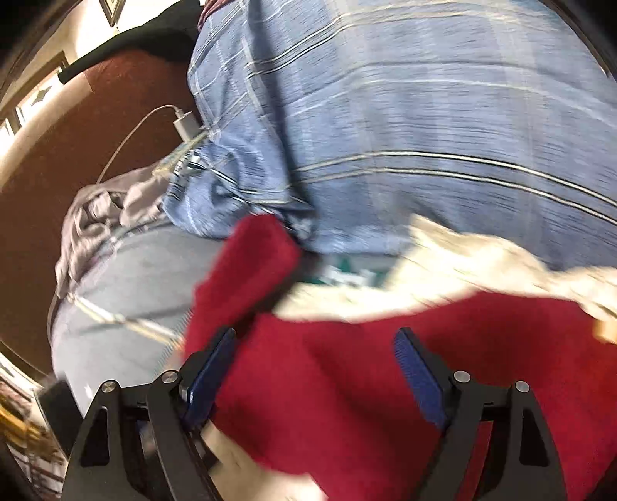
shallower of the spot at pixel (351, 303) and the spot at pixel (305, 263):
the spot at pixel (351, 303)
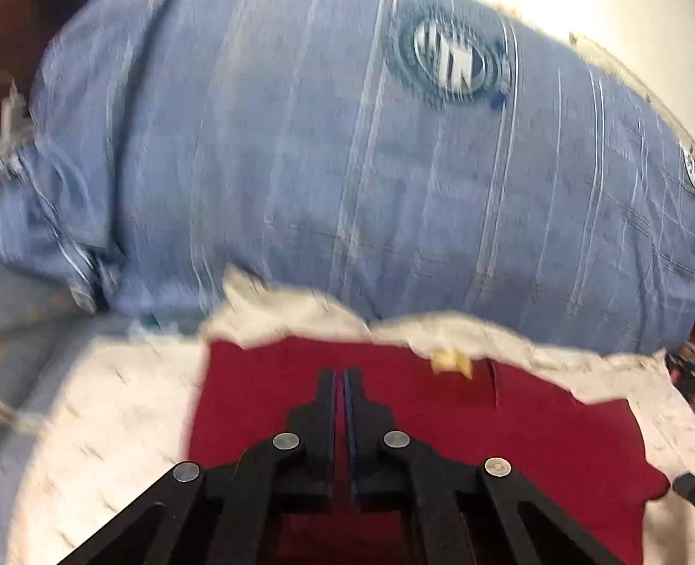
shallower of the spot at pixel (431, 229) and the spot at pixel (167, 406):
the spot at pixel (167, 406)
